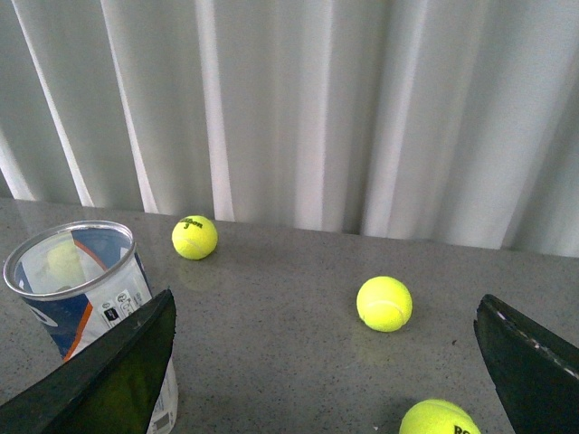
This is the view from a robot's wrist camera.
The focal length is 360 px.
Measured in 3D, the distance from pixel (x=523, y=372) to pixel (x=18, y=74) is 0.784 m.
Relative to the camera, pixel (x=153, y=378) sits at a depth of 0.087 m.
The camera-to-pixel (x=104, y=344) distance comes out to 0.076 m.
